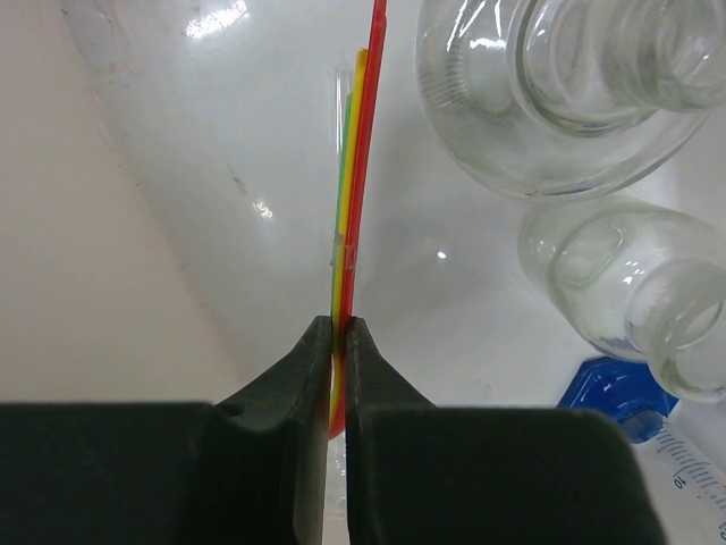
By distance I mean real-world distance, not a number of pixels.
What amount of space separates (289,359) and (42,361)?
0.153 meters

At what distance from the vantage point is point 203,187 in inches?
6.54

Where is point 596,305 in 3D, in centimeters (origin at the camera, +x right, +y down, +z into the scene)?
(6.8, 1.1, 12.6)

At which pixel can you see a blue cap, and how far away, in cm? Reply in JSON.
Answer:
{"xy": [613, 395], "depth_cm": 19.2}

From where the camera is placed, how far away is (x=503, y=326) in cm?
19.2

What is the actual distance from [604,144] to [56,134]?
6.93 inches

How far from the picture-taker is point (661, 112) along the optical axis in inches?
4.07

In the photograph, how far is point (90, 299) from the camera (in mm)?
182

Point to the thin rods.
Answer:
(355,169)

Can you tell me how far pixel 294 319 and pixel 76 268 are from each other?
0.090 m

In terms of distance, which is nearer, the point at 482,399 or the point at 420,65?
the point at 420,65

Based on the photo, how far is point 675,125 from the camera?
4.29 inches

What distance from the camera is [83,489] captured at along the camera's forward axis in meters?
0.029

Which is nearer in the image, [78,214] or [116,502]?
[116,502]

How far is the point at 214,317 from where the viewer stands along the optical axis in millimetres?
187

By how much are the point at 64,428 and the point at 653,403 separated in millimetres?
225

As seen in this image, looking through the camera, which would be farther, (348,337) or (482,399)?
(482,399)

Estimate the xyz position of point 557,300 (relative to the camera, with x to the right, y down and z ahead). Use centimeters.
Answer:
(6.6, 1.0, 14.6)

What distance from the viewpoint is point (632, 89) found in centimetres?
7.7
